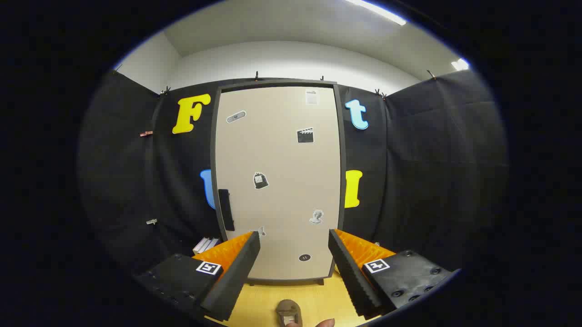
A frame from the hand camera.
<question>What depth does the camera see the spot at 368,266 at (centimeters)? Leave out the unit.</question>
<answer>6.4</answer>
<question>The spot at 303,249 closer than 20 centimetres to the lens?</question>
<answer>No</answer>
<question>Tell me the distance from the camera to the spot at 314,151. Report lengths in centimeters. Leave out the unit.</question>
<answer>38.7</answer>
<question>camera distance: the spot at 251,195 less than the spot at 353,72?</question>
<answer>Yes</answer>
